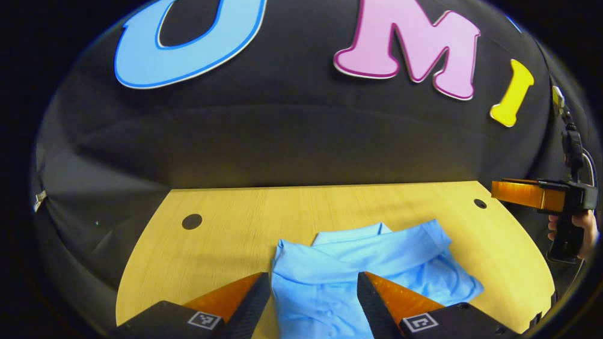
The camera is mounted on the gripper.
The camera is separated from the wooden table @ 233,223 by 393 millimeters.
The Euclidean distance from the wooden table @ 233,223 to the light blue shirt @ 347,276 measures 267 millimeters.
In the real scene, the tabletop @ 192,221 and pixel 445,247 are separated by 561 millimeters, point to point.
